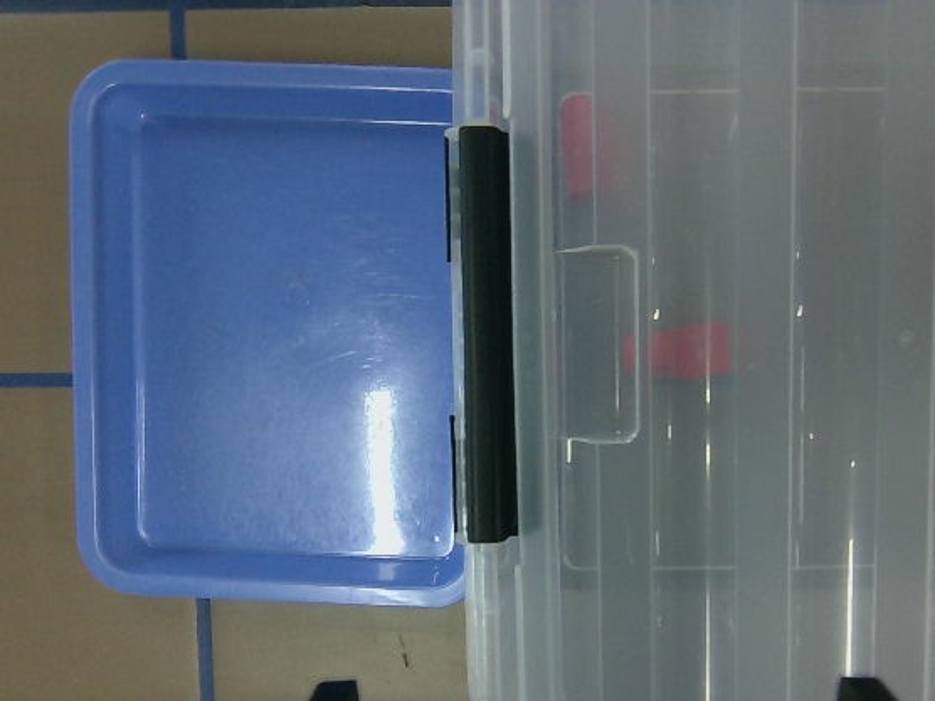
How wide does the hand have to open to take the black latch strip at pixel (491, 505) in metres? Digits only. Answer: 0.020
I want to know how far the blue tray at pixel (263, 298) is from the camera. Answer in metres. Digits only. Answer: 0.503
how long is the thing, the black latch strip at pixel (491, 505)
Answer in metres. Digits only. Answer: 0.175
